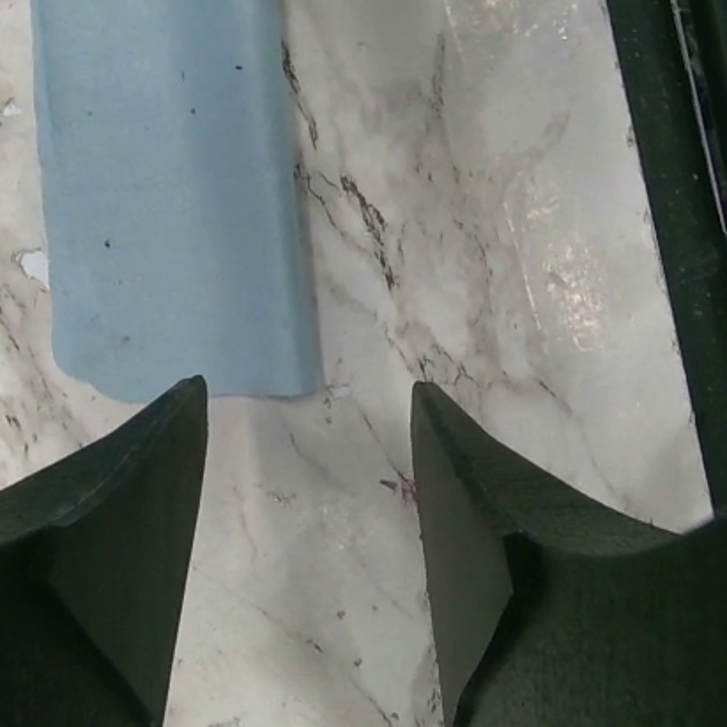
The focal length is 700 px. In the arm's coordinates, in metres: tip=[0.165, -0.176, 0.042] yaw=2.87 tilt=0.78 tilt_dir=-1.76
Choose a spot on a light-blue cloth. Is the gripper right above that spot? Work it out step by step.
Light-blue cloth: at (163, 115)
Going straight down, the gripper lands at: (324, 372)
Offset right in the picture ≈ -0.039 m
Offset up in the picture ≈ 0.065 m
Picture right, in the arm's axes = (cos(yaw), sin(yaw)) = (cos(2.87), sin(2.87)) = (-0.963, 0.268)
Picture up, in the arm's axes = (-sin(yaw), cos(yaw)) = (-0.268, -0.963)
Move = offset right * picture right + offset up * picture up = -0.039 * (-0.963, 0.268) + 0.065 * (-0.268, -0.963) = (0.020, -0.073) m
New position = tip + move = (0.165, -0.176) + (0.020, -0.073) = (0.185, -0.249) m
Distance to move = sqrt(0.020^2 + (-0.073)^2) = 0.076 m
Lined up (within 0.02 m)? 0.076 >= 0.02, so no
